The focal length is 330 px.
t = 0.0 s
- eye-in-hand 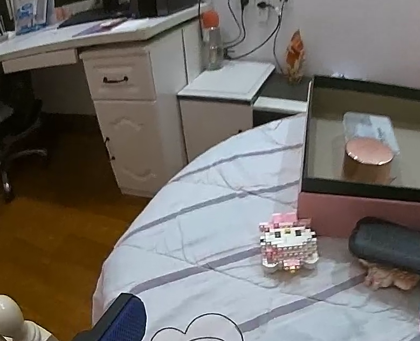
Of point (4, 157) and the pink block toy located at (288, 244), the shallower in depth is the pink block toy located at (288, 244).
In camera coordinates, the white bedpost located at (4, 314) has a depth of 0.410 meters.
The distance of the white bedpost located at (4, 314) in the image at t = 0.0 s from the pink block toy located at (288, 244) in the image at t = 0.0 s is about 0.454 meters.
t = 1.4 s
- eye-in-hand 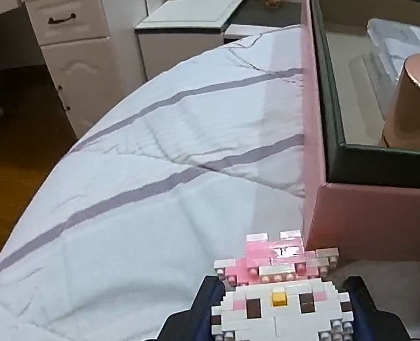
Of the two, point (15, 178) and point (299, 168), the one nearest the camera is point (299, 168).
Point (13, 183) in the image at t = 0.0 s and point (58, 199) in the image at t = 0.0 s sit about 0.429 meters from each other.
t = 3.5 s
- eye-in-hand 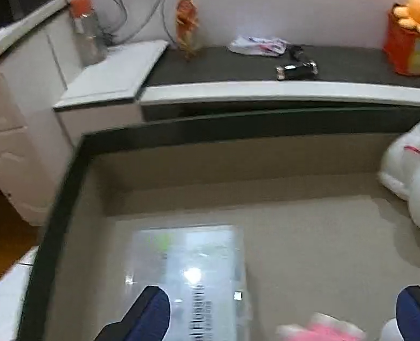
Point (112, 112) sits 0.969 meters from the camera.
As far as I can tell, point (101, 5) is 1.103 meters from the camera.
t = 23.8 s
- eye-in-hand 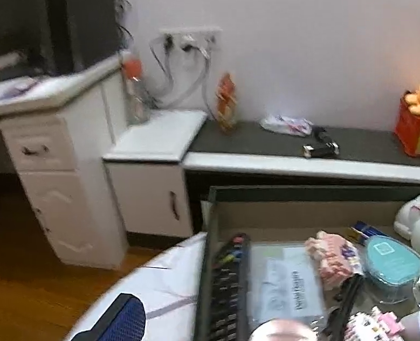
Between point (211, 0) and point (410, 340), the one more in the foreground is point (410, 340).
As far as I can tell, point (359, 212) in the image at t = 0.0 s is 0.243 meters from the camera.
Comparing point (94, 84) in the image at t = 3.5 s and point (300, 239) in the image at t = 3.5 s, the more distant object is point (94, 84) in the image at t = 3.5 s.
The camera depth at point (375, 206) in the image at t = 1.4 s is 0.094 meters.
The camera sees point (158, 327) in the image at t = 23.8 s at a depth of 0.267 meters.
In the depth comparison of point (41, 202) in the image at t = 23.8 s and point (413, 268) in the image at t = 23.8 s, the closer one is point (413, 268) in the image at t = 23.8 s.
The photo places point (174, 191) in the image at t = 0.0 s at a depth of 0.335 meters.
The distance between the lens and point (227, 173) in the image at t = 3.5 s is 0.217 meters.
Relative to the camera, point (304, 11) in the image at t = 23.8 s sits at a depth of 1.097 meters.
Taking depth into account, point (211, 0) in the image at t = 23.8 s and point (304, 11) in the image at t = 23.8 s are 0.351 meters apart.
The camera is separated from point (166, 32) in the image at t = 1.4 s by 1.000 meters.
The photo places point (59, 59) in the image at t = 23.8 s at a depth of 1.029 meters.
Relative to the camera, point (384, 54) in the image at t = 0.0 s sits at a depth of 1.207 meters.
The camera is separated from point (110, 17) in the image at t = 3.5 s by 1.137 meters.
